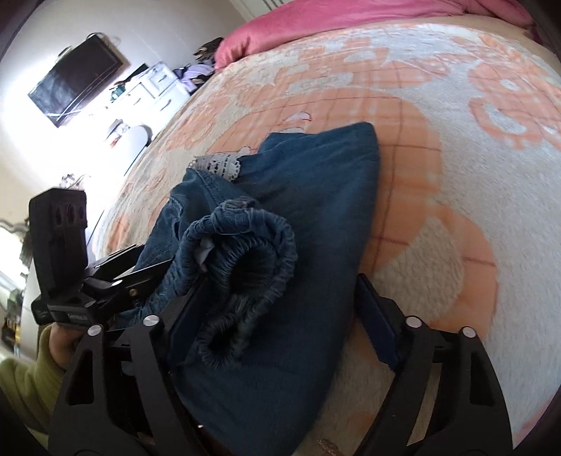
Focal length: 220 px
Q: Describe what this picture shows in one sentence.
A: A black gripper is at a dark blue garment lying on a bed with a patterned cover, with a bright room in the background.
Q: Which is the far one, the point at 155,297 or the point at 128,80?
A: The point at 128,80 is the farther one.
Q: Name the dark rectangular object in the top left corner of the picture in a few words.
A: a screen, likely a TV or monitor
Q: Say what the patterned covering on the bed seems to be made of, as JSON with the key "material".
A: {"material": "fabric"}
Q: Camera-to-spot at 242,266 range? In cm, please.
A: Depth: 10.6 centimeters.
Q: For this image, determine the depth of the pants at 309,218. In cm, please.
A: The depth is 12.2 centimeters.
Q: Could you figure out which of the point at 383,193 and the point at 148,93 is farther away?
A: The point at 148,93 is the more distant one.
